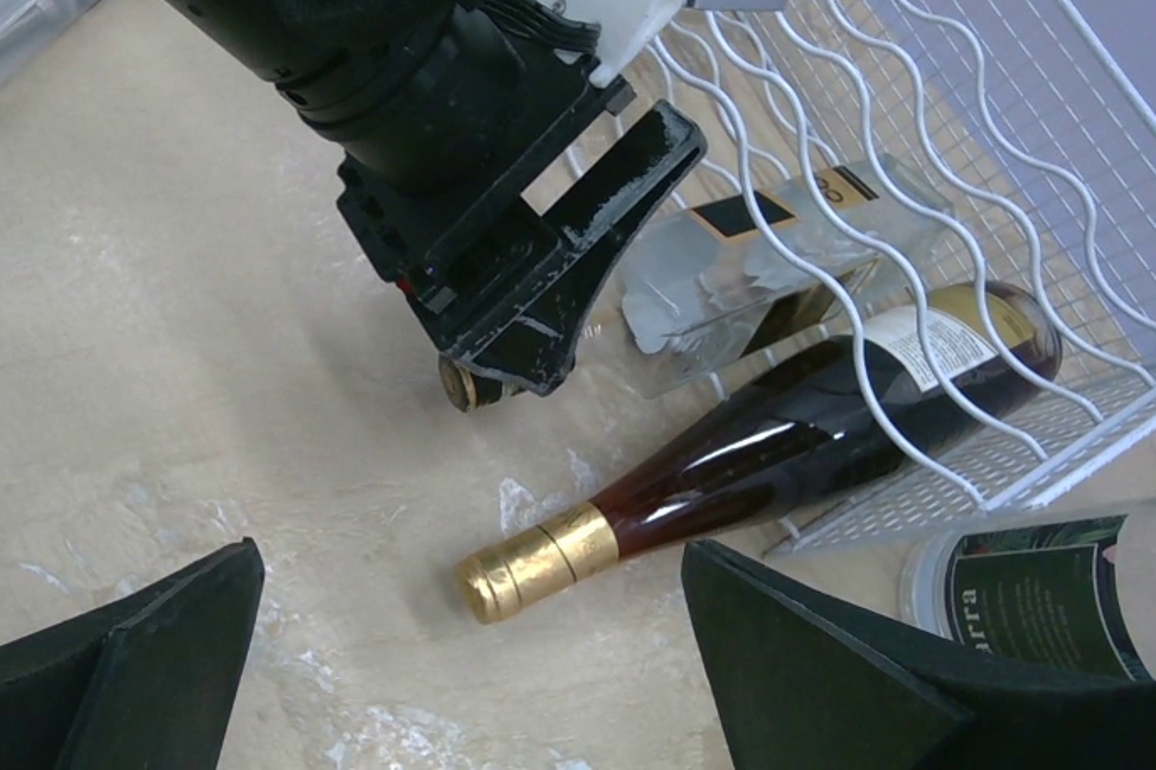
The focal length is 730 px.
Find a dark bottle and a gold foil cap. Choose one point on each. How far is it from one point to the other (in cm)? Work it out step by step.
Dark bottle: pixel (789, 445), depth ~ 32.2 cm
Gold foil cap: pixel (516, 572), depth ~ 29.3 cm
Gap in the image plane ~ 13.1 cm
Depth gap = 32.2 - 29.3 = 2.9 cm
Distance = sqrt(gap in the image plane**2 + depth gap**2) = sqrt(13.1**2 + 2.9**2) = 13.4 cm
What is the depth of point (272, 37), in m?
0.166
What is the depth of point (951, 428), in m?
0.337
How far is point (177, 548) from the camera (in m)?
0.302
